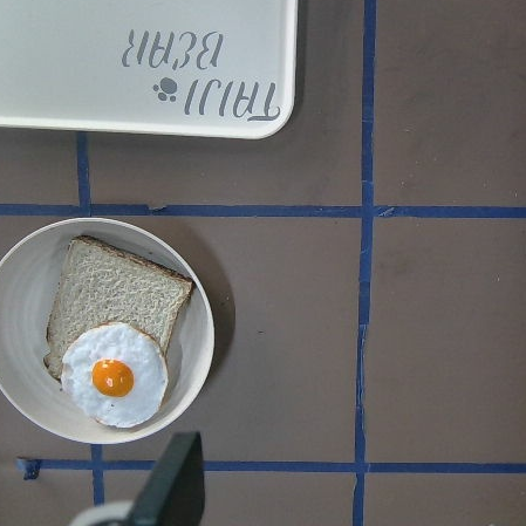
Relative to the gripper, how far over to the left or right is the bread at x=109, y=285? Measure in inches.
left: 7.7in
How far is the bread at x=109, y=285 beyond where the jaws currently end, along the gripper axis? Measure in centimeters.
roughly 30.1cm
